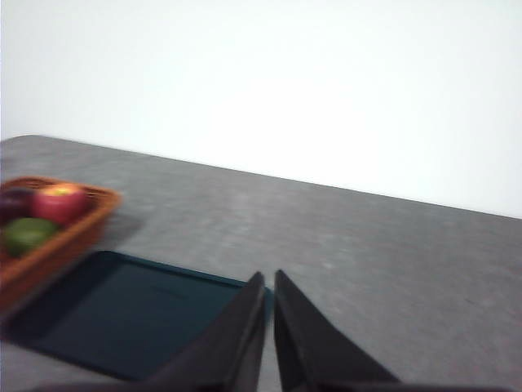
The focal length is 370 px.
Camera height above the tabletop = 32.5cm
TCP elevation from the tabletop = 24.3cm
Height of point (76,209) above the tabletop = 6.0cm
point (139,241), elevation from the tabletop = 0.0cm
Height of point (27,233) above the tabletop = 5.6cm
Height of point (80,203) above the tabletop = 6.4cm
